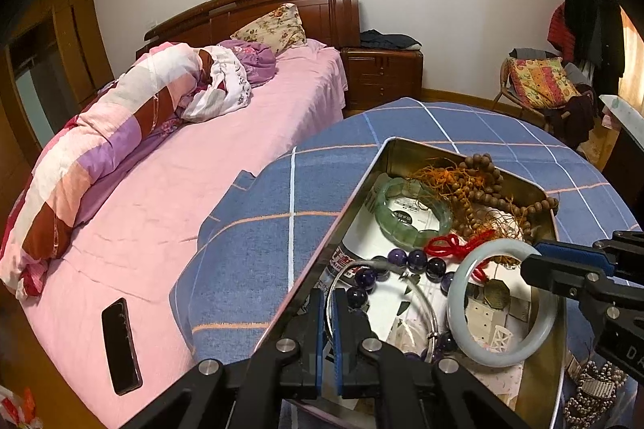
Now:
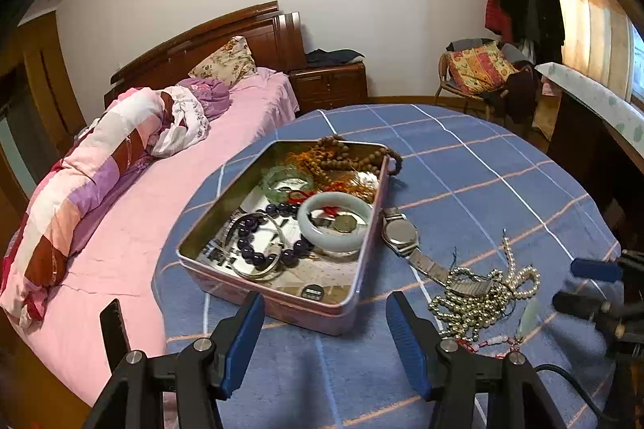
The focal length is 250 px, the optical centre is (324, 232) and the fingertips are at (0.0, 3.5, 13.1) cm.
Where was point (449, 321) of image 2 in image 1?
[573, 424]
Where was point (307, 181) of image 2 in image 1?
[435, 210]
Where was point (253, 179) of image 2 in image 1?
[362, 194]
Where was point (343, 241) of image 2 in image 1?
[525, 346]
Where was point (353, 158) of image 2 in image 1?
[508, 196]
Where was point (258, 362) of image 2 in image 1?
out of view
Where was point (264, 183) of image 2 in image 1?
[380, 203]
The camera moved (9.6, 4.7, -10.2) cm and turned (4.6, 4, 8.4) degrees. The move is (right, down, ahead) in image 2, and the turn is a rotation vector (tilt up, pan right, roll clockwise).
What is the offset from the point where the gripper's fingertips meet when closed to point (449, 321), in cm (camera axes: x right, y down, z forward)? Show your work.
In image 1: (573, 424)
Lens distortion: too large to triangulate
Depth by eye ≈ 16.6 cm
Right of the camera ≈ 9.6 cm
Down from the camera ≈ 6.8 cm
Offset = (right, down, depth) − fingertips = (9.6, 6.8, 16.6) − (0.0, 3.5, 13.1) = (9.6, 3.3, 3.5) cm
If I closed now, would that point be between the fingertips? no
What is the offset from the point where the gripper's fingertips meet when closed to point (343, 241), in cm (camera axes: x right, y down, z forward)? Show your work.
In image 1: (525, 346)
Lens distortion: too large to triangulate
Depth by eye ≈ 20.4 cm
Right of the camera = (x − centre x) × depth ÷ focal length = (343 − 324) × 20.4 ÷ 250 = 1.6 cm
Down from the camera = (y − centre y) × depth ÷ focal length = (241 − 232) × 20.4 ÷ 250 = 0.7 cm
Offset = (right, down, depth) − fingertips = (1.6, 0.7, 20.4) − (0.0, 3.5, 13.1) = (1.6, -2.8, 7.3) cm
If I closed now, would that point be between the fingertips? no
